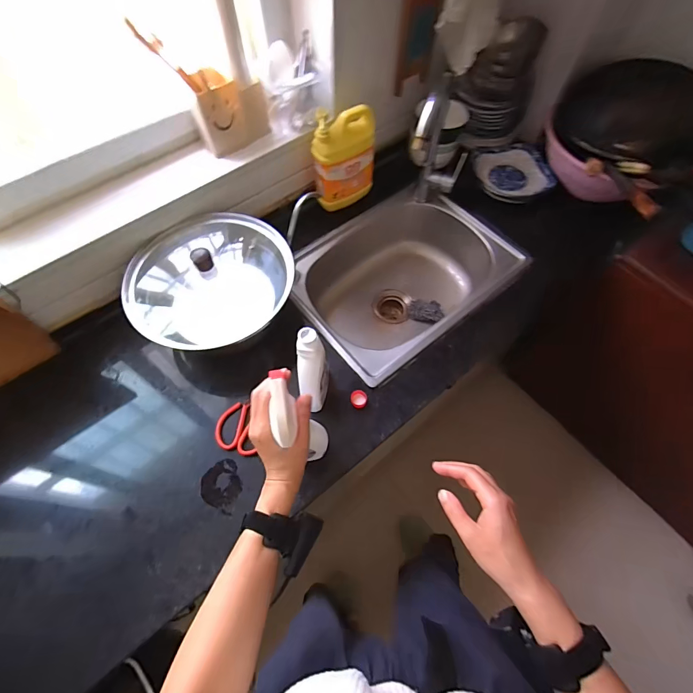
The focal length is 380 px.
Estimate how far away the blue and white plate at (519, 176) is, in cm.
100.1
